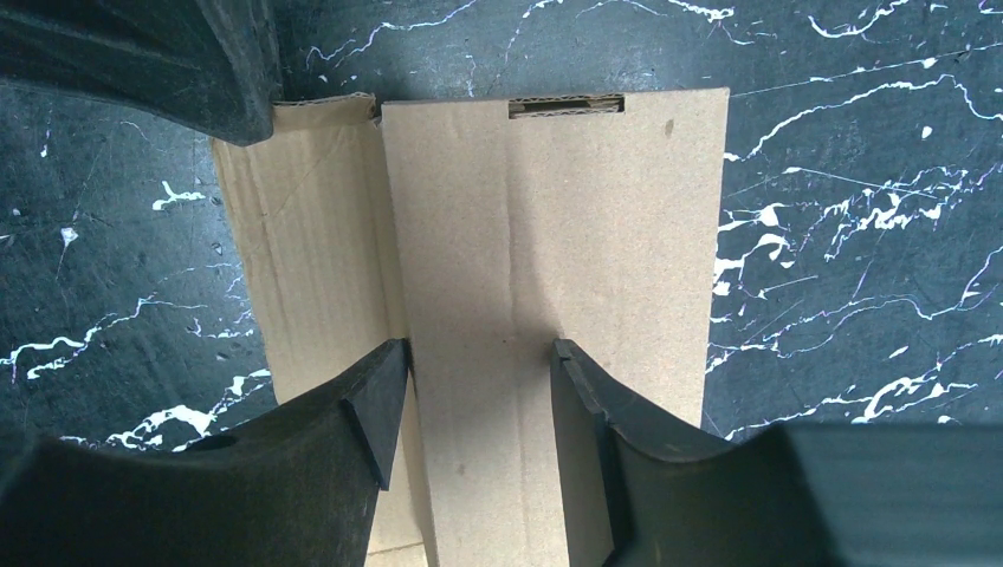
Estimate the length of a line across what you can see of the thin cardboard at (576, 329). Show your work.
Physical size ≈ 8.8 cm
Opposite edges: (410, 337), (707, 324)
Size in the image = √((707 - 410)² + (337 - 324)²) = 297 px
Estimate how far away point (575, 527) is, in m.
0.101
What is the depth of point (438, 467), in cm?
15.2
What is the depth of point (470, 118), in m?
0.124
